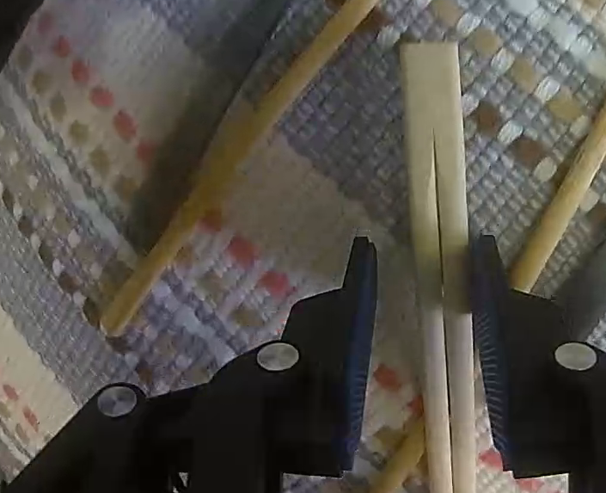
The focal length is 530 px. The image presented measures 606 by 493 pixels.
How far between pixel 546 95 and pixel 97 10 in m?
0.135

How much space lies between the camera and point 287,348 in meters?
0.085

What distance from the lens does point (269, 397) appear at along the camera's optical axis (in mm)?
77

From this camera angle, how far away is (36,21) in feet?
0.510

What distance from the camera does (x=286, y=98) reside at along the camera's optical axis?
0.130 meters

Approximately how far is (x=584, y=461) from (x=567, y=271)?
7.1 centimetres

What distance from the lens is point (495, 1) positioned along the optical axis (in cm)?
11.2

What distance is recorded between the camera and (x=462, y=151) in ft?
0.357

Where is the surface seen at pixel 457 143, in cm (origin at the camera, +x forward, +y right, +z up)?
(10.8, 3.3, 2.2)

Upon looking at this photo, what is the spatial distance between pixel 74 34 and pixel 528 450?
0.165 meters

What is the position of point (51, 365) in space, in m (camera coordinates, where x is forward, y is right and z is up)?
(0.178, -0.094, -0.047)

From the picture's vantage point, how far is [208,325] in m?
0.152

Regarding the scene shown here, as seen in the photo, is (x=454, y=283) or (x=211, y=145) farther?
(x=211, y=145)

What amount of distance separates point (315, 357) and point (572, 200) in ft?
0.239

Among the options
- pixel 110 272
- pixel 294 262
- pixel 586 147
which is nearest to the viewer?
pixel 586 147

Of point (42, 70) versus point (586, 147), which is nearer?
point (586, 147)

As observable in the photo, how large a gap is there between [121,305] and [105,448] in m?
0.095

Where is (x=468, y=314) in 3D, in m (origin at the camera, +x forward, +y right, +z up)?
(0.114, 0.036, -0.016)

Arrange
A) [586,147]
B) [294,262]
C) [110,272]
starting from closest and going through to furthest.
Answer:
1. [586,147]
2. [294,262]
3. [110,272]

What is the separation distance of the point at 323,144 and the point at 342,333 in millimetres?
58

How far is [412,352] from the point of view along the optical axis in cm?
13.5

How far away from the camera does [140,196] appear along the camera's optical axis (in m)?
0.152

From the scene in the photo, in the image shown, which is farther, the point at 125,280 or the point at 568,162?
the point at 125,280
